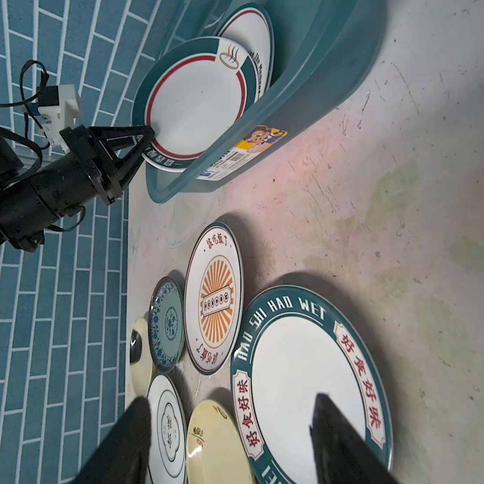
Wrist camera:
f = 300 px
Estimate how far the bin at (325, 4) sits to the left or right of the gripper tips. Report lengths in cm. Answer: right 6.0 cm
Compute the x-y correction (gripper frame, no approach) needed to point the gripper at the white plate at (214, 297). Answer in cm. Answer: left 1.2 cm, down 15.9 cm
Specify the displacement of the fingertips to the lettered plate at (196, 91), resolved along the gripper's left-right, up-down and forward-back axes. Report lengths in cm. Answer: left 3.4 cm, up 7.6 cm, forward 35.4 cm
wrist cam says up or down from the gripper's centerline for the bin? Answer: up
